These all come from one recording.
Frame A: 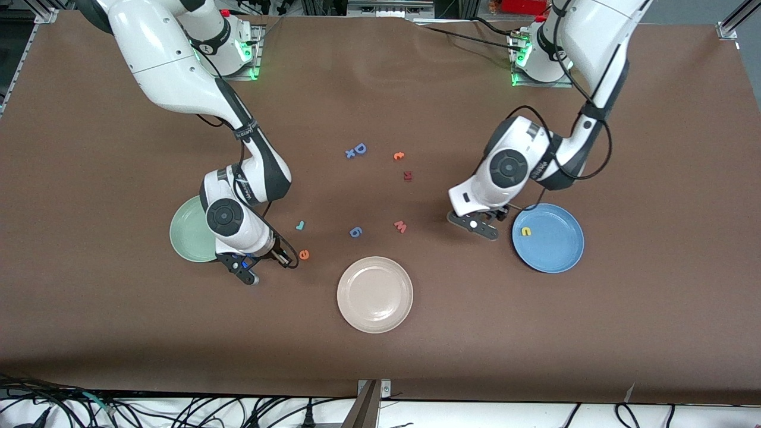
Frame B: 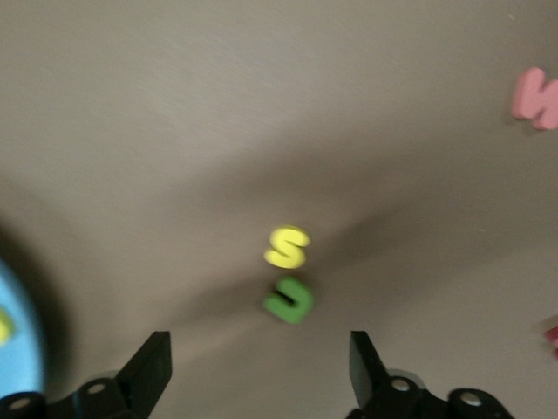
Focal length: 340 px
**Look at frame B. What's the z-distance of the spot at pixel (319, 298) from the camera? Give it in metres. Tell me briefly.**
Approximately 0.213m.

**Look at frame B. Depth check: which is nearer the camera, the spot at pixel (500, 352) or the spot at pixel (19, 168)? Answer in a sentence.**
Pretty sure it's the spot at pixel (19, 168).

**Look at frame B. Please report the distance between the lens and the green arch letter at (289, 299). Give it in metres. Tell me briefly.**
Roughly 0.212m from the viewpoint.

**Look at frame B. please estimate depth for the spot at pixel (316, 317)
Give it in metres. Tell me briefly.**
Maybe 0.216m.

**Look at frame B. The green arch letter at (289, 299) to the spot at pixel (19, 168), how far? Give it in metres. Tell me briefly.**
approx 0.175m

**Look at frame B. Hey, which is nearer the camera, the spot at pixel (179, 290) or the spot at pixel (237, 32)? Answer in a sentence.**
It's the spot at pixel (237, 32).

